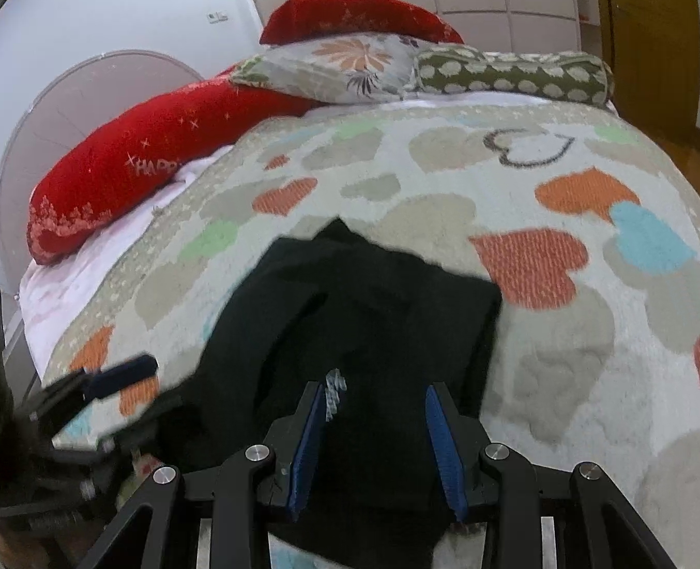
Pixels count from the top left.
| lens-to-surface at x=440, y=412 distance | 0.094 m |
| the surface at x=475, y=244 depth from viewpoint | 0.240 m |
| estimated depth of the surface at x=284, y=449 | 0.079 m |
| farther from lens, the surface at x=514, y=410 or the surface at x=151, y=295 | The surface at x=151, y=295 |
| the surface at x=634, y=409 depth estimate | 0.115 m |
